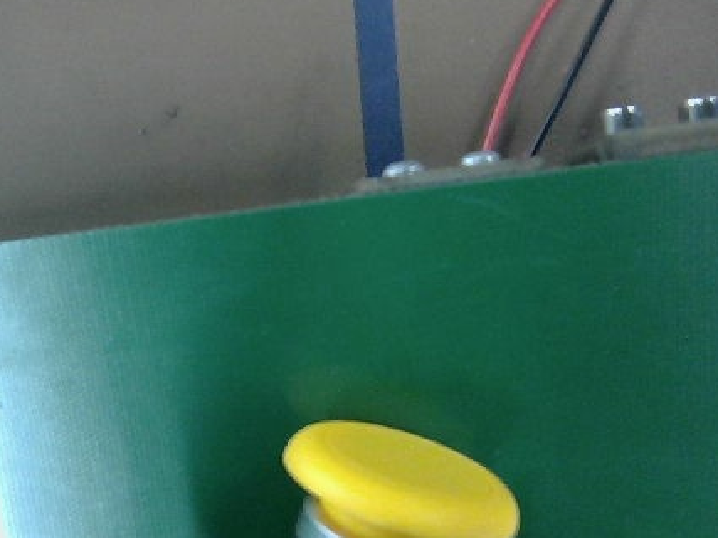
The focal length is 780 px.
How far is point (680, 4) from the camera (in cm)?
20.2
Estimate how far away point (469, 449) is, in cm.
15.0
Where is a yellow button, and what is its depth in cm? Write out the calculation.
Position in the image: (401, 495)
Opposite edges: (284, 458), (514, 534)
Span in the image = √((514 - 284)² + (534 - 458)²) = 242 px
Physical span ≈ 4.1 cm
Distance = focal length · physical span / span in the image = 780 · 4.1 / 242 = 13.2 cm
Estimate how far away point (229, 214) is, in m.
0.144
